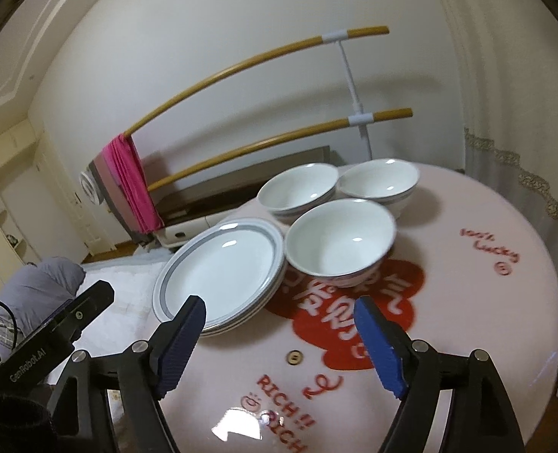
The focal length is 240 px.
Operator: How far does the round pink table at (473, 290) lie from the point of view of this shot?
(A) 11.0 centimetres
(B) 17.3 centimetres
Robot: B
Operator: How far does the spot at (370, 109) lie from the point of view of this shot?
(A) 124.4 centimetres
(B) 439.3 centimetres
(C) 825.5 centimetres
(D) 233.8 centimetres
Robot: A
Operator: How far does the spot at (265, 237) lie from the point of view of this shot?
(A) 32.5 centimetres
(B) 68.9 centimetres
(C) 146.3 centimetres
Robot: A
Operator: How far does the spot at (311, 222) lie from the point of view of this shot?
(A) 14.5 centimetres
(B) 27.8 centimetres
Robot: B
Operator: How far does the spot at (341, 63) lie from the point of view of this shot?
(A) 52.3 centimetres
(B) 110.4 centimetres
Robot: B
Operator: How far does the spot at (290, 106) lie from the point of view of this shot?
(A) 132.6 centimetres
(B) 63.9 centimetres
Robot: A
